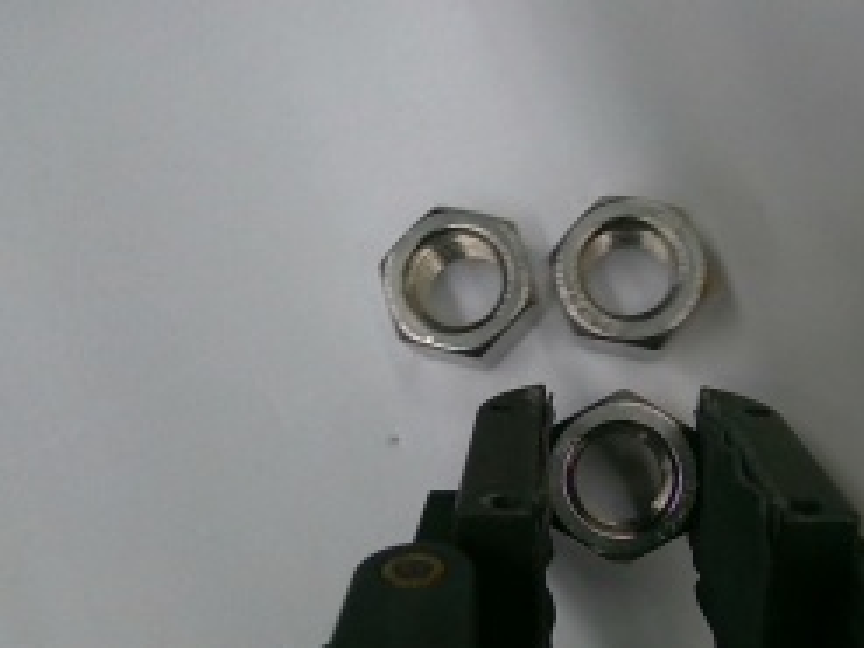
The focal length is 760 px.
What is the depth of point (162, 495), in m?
0.122
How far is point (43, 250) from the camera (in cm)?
12.8
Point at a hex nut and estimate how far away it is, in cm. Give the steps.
Position in the image: (620, 541)
Opposite edges: (624, 394), (624, 558)
Size in the image = 558 - 394 = 164 px
Real size: about 2.0 cm
Depth = focal length * real size / size in the image = 760 * 2.0 / 164 = 9.3 cm
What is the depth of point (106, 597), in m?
0.121
